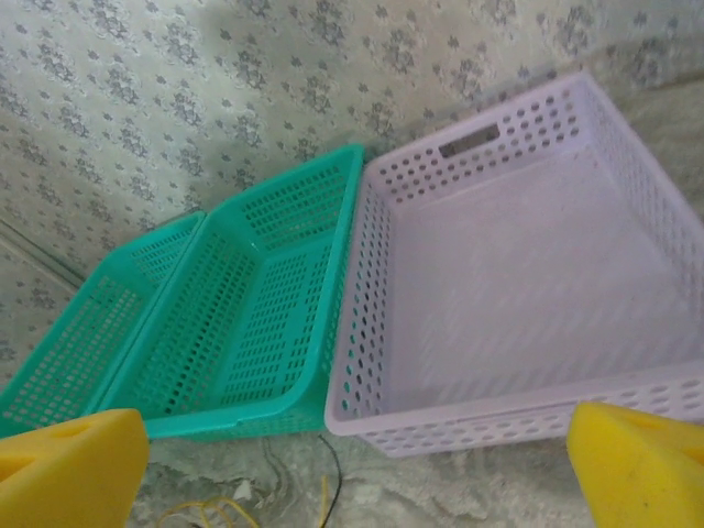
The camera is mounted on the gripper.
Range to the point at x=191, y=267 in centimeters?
55.2 centimeters.
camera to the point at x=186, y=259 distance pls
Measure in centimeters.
55.2 centimeters.
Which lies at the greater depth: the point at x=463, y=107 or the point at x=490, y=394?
The point at x=463, y=107.
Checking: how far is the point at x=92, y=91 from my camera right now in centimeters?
57.9 centimeters.
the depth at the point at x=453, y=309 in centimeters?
40.8 centimeters.
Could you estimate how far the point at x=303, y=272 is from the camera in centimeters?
58.0 centimeters.
